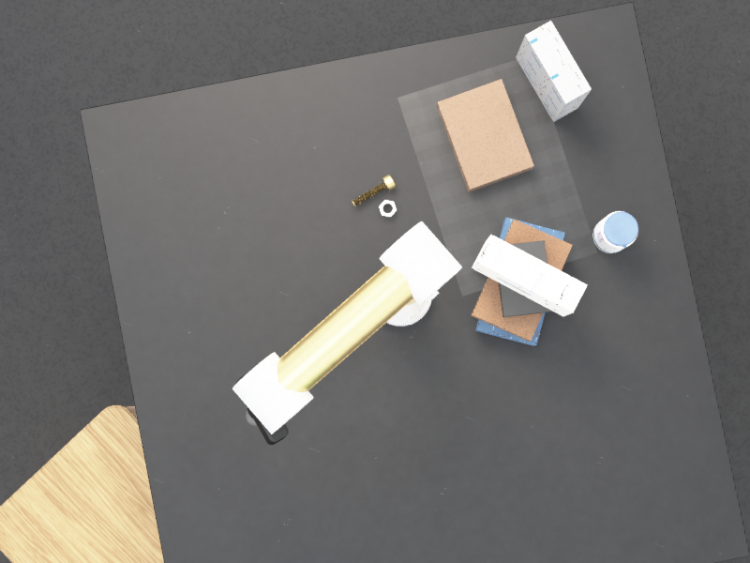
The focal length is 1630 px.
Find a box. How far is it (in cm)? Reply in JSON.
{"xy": [485, 135], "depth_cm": 329.7}
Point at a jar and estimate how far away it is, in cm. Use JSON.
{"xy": [615, 232], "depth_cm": 318.4}
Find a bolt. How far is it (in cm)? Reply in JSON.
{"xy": [376, 190], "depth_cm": 331.7}
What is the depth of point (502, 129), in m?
3.298
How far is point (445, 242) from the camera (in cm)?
333.2
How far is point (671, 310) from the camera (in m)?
3.324
